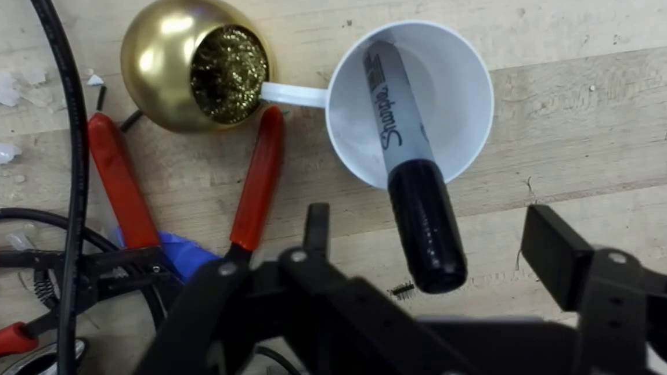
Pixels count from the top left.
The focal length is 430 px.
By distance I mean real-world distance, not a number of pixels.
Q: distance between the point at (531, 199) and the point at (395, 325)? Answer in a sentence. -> That's roughly 23.2 cm.
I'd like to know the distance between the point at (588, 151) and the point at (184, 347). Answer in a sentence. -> That's roughly 28.0 cm.
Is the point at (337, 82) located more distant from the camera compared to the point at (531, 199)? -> No.
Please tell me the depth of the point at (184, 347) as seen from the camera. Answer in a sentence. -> I'd say 8.6 cm.
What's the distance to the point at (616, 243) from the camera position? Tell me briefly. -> Looks like 29.5 cm.
